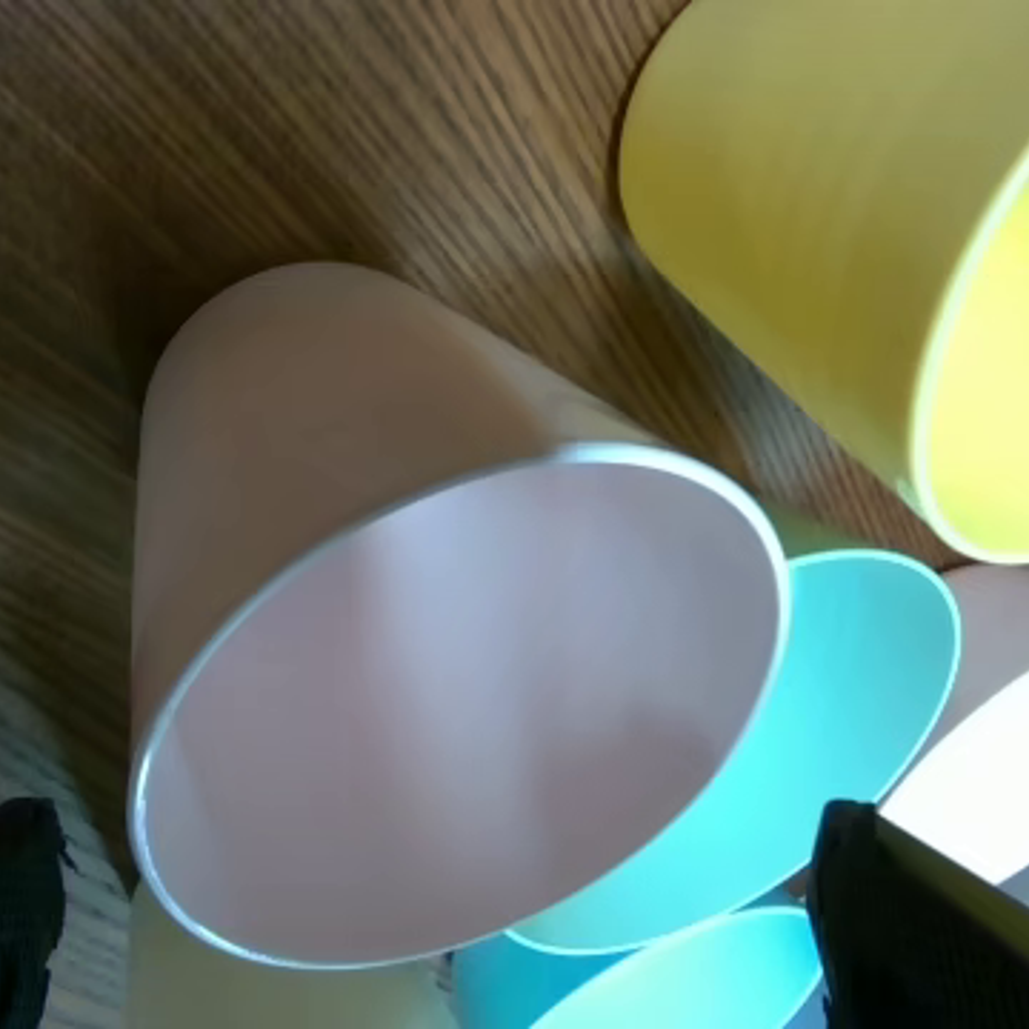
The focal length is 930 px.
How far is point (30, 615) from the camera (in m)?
0.171
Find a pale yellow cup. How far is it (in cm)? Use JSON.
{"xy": [996, 204], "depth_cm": 8.6}
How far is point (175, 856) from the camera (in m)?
0.099
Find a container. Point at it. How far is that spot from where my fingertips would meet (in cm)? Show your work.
Where the fingertips would meet: at (432, 846), depth ≈ 9.5 cm
Container: at (461, 587), depth ≈ 15.9 cm
Ahead = object depth − fingertip depth = 15.9 − 9.5 = 6.4 cm
Right of the fingertips ≈ 0.4 cm
Down from the fingertips ≈ -2.2 cm
Straight-line distance = √(ahead² + right² + down²) = √(6.4² + 0.4² + (-2.2)²) = 6.8 cm
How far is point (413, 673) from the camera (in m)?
0.153
